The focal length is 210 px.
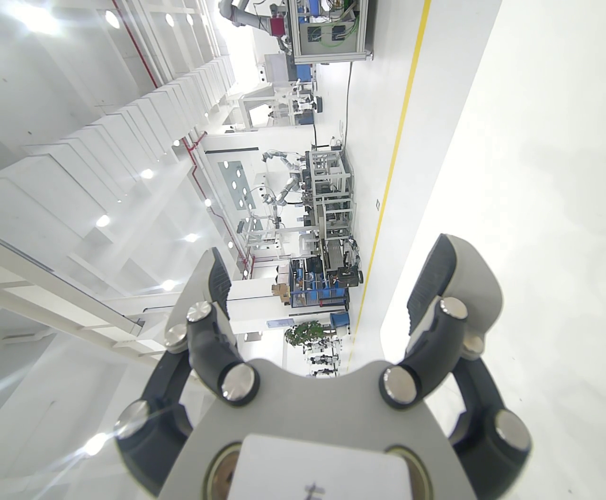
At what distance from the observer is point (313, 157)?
4276mm

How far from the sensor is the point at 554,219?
7.64 inches

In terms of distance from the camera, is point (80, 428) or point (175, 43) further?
point (175, 43)

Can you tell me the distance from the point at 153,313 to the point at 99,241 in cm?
193.2

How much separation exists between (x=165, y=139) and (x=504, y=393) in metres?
5.488

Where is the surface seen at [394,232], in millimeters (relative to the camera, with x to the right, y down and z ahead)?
(838, -20, 2411)

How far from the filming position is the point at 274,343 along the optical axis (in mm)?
6946

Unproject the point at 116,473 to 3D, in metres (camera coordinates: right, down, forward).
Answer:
(-3.776, 4.403, 3.804)

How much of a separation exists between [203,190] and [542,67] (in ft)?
23.098

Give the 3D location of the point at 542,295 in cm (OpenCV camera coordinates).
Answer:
(22.1, 6.1, 21.0)

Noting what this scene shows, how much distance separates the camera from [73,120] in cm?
335.3

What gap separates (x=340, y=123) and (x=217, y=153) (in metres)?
3.893

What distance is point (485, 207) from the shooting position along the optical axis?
0.889 feet

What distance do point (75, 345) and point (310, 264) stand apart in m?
4.641

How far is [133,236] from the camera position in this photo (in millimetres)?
4018

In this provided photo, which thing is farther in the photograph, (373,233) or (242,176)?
(242,176)

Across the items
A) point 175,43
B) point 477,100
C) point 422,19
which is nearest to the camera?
point 477,100

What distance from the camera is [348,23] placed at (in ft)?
7.622

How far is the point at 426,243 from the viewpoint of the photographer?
16.79 inches

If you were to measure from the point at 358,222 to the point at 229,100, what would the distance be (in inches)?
215.85

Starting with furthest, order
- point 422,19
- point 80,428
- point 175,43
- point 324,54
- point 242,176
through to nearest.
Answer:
point 242,176
point 175,43
point 80,428
point 324,54
point 422,19

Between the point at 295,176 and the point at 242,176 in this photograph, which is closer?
the point at 295,176

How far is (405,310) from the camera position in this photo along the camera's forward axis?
0.568 metres
